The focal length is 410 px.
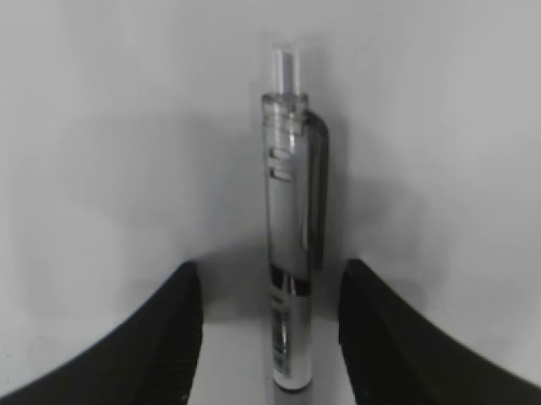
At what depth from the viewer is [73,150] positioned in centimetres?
11.2

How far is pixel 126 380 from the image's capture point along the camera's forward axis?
6.5cm

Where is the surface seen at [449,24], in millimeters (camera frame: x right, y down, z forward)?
(41, -38, 97)

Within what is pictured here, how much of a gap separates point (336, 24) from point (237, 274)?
0.243 feet

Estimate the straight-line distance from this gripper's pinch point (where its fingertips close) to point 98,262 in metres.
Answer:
0.051

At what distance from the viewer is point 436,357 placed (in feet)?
0.239

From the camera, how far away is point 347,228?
0.117m

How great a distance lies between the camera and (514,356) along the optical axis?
5.13 inches

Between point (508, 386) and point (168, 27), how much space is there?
0.099 metres

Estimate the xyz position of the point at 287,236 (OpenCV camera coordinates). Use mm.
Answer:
(4, 13, 107)

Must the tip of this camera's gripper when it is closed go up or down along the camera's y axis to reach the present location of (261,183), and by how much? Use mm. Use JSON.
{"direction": "up", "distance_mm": 26}

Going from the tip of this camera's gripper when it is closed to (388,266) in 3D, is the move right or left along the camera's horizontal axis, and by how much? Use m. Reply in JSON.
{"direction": "right", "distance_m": 0.035}

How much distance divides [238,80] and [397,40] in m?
0.039

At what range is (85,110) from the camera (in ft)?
0.355

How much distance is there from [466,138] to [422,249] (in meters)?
0.033

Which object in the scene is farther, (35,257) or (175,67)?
(35,257)

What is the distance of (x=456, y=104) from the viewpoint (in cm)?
10.4

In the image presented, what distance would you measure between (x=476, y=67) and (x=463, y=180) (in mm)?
29

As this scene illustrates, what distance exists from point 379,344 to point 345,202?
0.131 feet

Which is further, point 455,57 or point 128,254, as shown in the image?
point 128,254

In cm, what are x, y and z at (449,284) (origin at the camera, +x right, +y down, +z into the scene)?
(5.2, 2.9, 12.2)

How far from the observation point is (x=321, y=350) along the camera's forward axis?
0.435ft

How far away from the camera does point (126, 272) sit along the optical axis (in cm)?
12.5

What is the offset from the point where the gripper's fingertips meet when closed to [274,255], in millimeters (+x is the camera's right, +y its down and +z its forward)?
(2, -7, -11)
